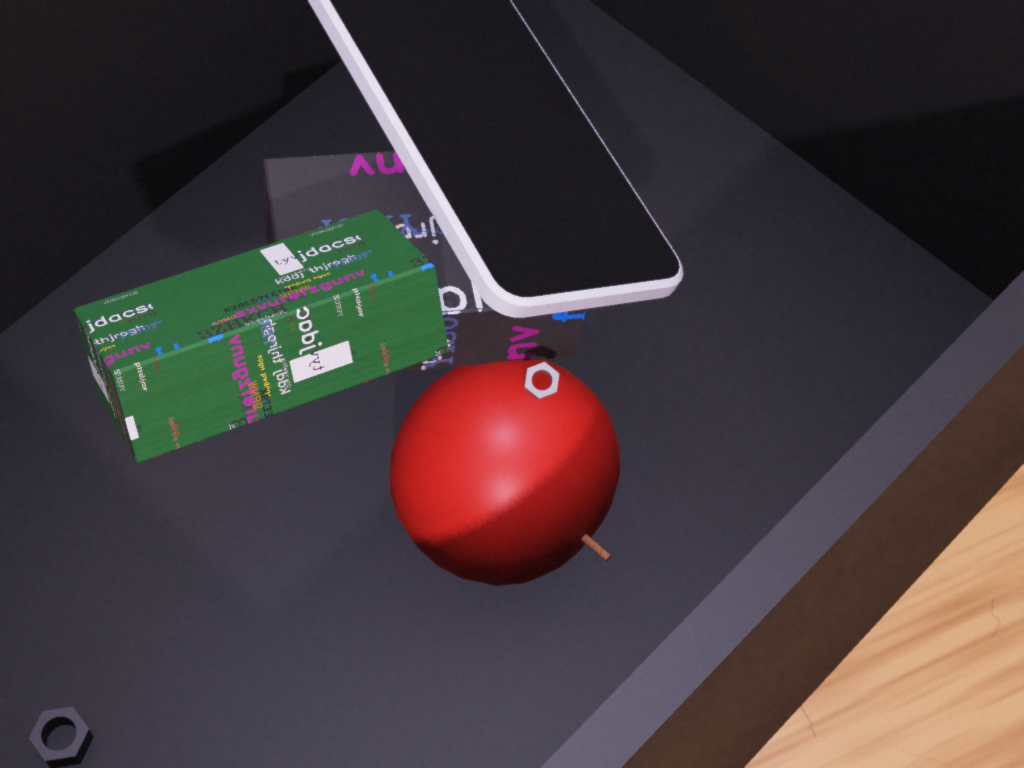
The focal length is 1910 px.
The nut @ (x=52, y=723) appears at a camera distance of 59 cm.
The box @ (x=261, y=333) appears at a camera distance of 50 cm.
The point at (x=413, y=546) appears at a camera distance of 63 cm.
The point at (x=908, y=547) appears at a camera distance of 56 cm.
